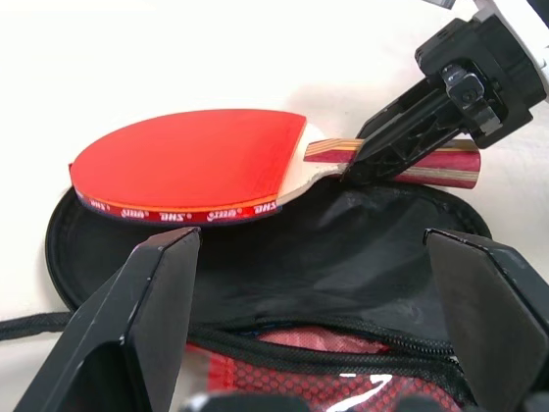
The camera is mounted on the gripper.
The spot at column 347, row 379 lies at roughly 14.4 cm from the camera.
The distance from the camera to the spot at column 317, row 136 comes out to 23.8 cm.
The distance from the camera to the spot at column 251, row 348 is 15.1 cm.
